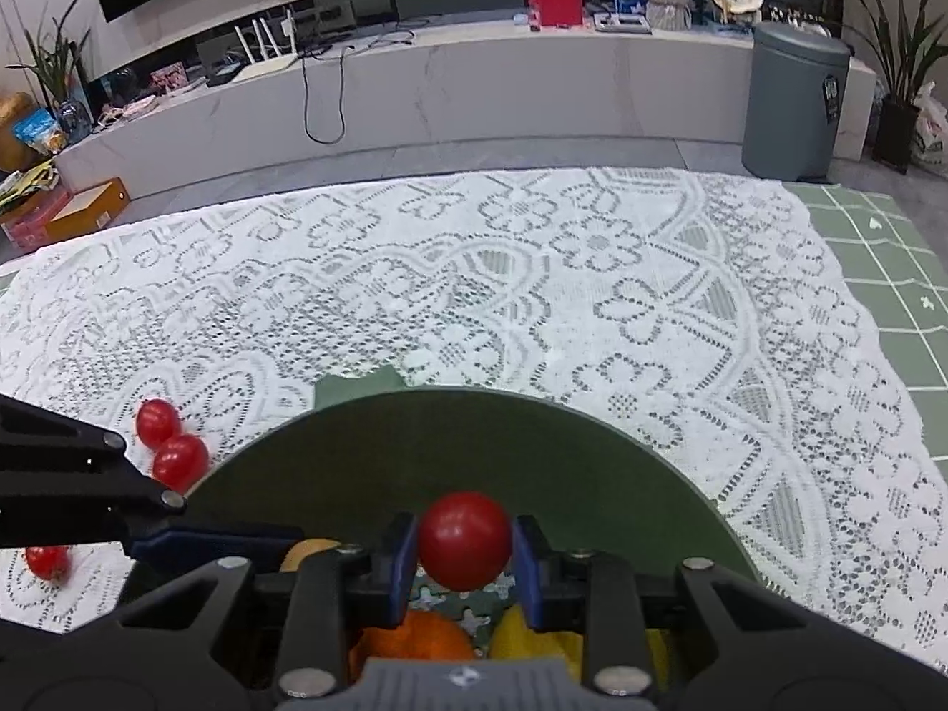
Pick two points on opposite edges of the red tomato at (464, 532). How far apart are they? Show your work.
Physical span ≈ 2.7 cm
Endpoints: (464, 492), (464, 590)
Span in pixels = 590 - 492 = 98 px
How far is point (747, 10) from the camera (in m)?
1.045
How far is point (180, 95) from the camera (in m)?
1.411
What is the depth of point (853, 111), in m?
1.067
